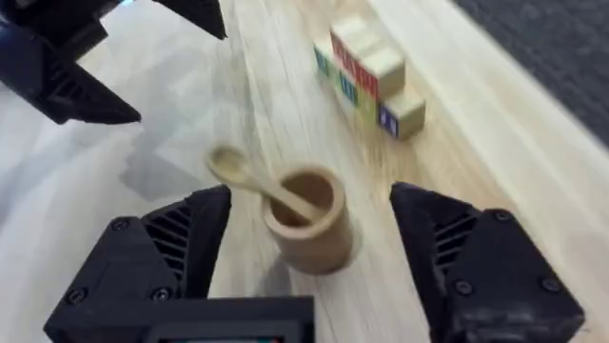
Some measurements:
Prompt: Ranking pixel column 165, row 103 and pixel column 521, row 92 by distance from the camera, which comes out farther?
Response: My answer is pixel column 165, row 103.

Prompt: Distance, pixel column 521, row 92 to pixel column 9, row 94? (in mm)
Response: My estimate is 677mm.

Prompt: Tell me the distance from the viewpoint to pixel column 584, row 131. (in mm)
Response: I'd say 288mm.

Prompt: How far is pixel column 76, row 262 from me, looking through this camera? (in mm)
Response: The depth is 312mm.

